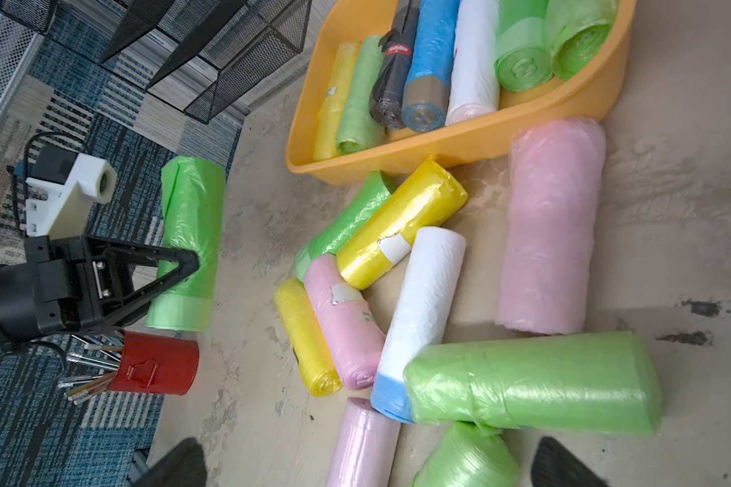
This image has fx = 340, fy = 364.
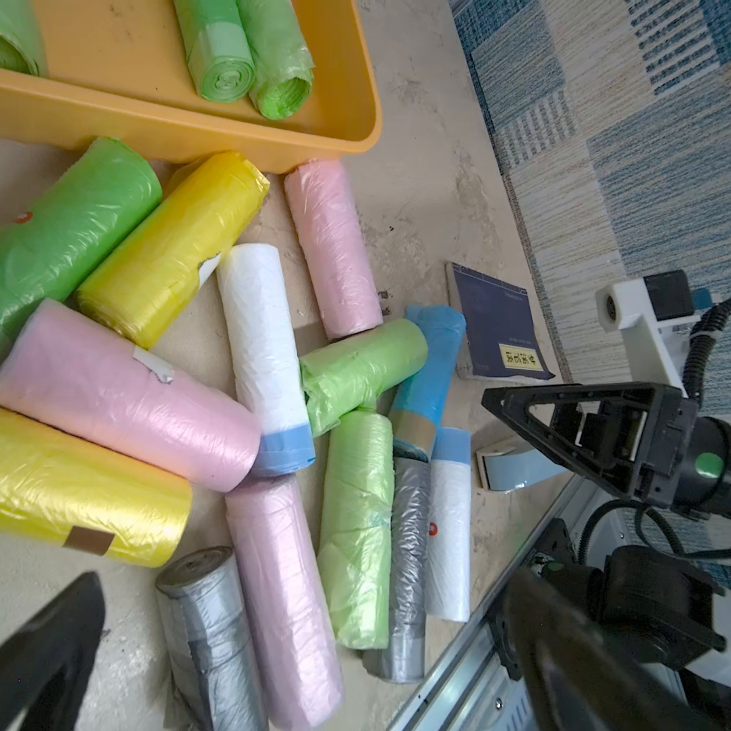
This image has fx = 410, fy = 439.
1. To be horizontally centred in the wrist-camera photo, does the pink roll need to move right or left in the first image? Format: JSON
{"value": "left"}
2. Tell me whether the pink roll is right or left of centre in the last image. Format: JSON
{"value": "left"}
